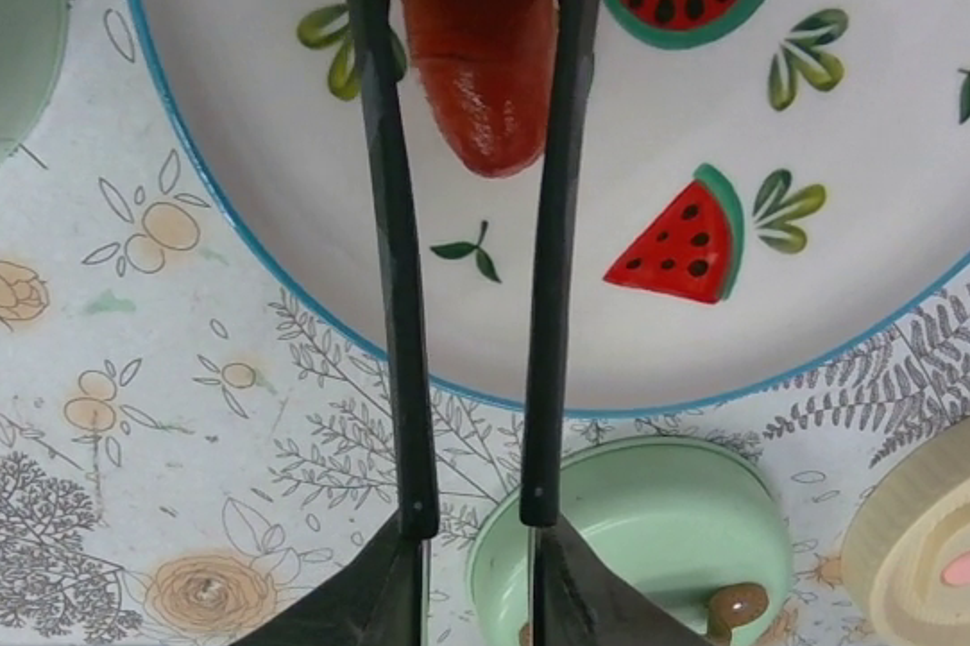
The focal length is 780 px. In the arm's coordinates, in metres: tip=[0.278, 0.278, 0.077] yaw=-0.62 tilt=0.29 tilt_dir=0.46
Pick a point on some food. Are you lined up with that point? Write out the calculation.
Food: pixel (478, 25)
Spot straight below the gripper: (452, 377)
Error right in the picture ≈ 0.005 m
Error up in the picture ≈ 0.081 m
Picture right, in the arm's axes = (cos(yaw), sin(yaw)) = (cos(-0.62), sin(-0.62)) = (0.814, -0.581)
Picture up, in the arm's axes = (-sin(yaw), cos(yaw)) = (0.581, 0.814)
Move = error right * picture right + error up * picture up = 0.005 * (0.814, -0.581) + 0.081 * (0.581, 0.814) = (0.051, 0.063) m
New position = tip + move = (0.278, 0.278) + (0.051, 0.063) = (0.329, 0.341) m
Distance to move = sqrt(0.051^2 + 0.063^2) = 0.081 m
Lined up (within 0.02 m)? 0.081 >= 0.02, so no
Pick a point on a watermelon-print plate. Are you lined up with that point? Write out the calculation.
Watermelon-print plate: pixel (831, 124)
Spot straight below the gripper: (452, 377)
Error right in the picture ≈ 0.091 m
Error up in the picture ≈ 0.053 m
Picture right, in the arm's axes = (cos(yaw), sin(yaw)) = (cos(-0.62), sin(-0.62)) = (0.814, -0.581)
Picture up, in the arm's axes = (-sin(yaw), cos(yaw)) = (0.581, 0.814)
Move = error right * picture right + error up * picture up = 0.091 * (0.814, -0.581) + 0.053 * (0.581, 0.814) = (0.105, -0.010) m
New position = tip + move = (0.278, 0.278) + (0.105, -0.010) = (0.383, 0.268) m
Distance to move = sqrt(0.105^2 + (-0.010)^2) = 0.105 m
Lined up (within 0.02 m)? 0.105 >= 0.02, so no
